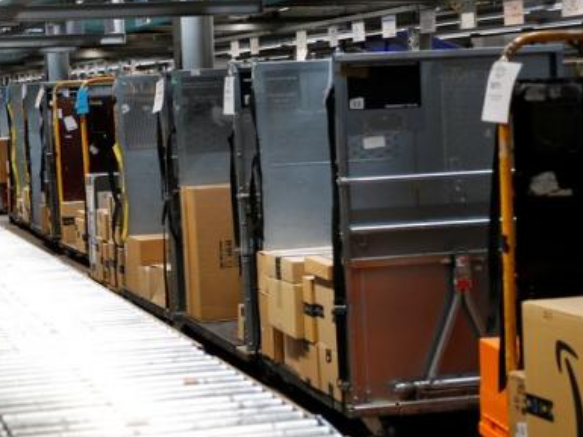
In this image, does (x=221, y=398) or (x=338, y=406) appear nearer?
(x=221, y=398)

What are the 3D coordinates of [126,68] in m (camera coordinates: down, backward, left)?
(-3.06, -25.63, 3.36)

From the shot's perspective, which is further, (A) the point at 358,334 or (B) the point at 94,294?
(A) the point at 358,334

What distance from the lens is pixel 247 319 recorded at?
26.4 feet

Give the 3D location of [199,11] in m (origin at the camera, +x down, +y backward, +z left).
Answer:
(-1.67, -10.18, 0.74)

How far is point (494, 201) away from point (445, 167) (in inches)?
72.4

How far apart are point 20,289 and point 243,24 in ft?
30.0

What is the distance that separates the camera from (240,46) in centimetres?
1904

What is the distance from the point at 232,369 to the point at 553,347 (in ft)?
4.24

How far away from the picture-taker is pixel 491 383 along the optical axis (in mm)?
5310

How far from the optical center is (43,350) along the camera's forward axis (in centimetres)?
429

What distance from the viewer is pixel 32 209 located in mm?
16238

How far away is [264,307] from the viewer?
7813mm

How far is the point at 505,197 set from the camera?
4.90 m

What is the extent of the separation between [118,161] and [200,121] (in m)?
1.48

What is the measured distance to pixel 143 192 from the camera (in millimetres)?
10692

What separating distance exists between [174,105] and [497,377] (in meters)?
4.78

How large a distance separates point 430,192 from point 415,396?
109cm

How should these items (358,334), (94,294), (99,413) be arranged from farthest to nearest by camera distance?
1. (358,334)
2. (94,294)
3. (99,413)

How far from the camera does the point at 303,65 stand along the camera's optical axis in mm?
7763

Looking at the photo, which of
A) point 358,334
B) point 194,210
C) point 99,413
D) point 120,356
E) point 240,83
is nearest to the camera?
point 99,413

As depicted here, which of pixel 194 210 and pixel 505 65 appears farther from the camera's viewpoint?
pixel 194 210

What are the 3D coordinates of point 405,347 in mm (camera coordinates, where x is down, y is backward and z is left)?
(685, -6755, -602)
